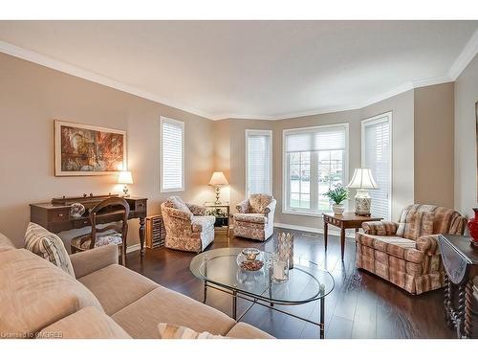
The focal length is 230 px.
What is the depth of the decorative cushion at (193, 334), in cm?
76.7
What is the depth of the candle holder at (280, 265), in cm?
190.9
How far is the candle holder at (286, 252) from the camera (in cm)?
201.4
